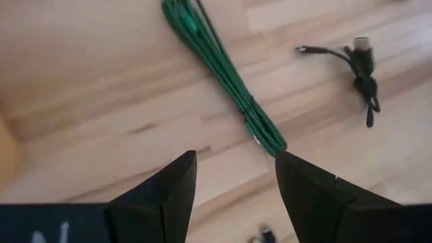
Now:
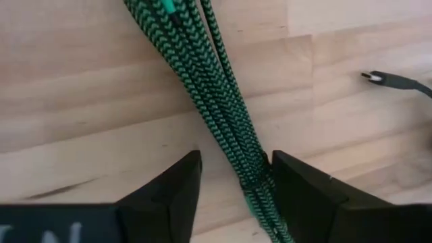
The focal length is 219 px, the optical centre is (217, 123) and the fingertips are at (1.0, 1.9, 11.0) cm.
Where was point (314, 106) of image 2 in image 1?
[272, 70]
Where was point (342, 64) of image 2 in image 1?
[283, 45]
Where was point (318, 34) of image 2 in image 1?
[266, 31]
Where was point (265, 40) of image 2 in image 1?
[239, 37]
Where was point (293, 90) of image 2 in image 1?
[259, 62]
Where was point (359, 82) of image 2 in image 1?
[295, 53]
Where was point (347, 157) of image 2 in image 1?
[296, 100]
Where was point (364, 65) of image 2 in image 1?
[295, 44]
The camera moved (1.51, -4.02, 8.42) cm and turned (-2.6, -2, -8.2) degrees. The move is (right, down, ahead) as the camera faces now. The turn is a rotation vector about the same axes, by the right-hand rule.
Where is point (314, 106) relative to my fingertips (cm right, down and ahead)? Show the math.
Same point in image 1: (272, 70)
Lens distortion: small
Corrected for the turn = (272, 70) rotated by (2.6, 2, 8.2) degrees = (289, 68)
Parallax in y = 68 - 106 = -38 px
Pixels from centre = 68 - 123 = -55 px
Depth = (focal length * move down - pixels from centre * move ahead) / parallax = (219 * (-4.02) - (-55) * 8.42) / (-38) = (-880.38 - (-463.1)) / (-38) = -417.28 / (-38) = 11.0 cm
Right of the camera = (x - centre x) * depth / focal length = (314 - 217) * 11.0 / 219 = 4.9 cm
Down from the camera = (y - centre y) * depth / focal length = (106 - 123) * 11.0 / 219 = -0.9 cm
From the fingertips = (right, down, depth) - fingertips = (4.9, -0.9, 11.0) - (1.0, 1.9, 11.0) = (3.9, -2.8, 0.0) cm
Between the fingers? no
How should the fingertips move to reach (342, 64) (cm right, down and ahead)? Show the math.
Same point in image 1: (283, 45)
Lens distortion: small
Corrected for the turn = (283, 45) rotated by (2.6, 2, 8.2) degrees = (304, 44)
Parallax in x = 304 - 342 = -38 px
Pixels from centre = 304 - 217 = 87 px
Depth = (focal length * move right - pixels from centre * move ahead) / parallax = (219 * 1.51 - 87 * 8.42) / (-38) = (330.69 - 732.54) / (-38) = -401.85 / (-38) = 10.6 cm
Right of the camera = (x - centre x) * depth / focal length = (342 - 217) * 10.6 / 219 = 6.1 cm
Down from the camera = (y - centre y) * depth / focal length = (64 - 123) * 10.6 / 219 = -2.9 cm
From the fingertips = (right, down, depth) - fingertips = (6.1, -2.9, 10.6) - (1.0, 1.9, 11.0) = (5.1, -4.8, -0.4) cm
Between the fingers? no
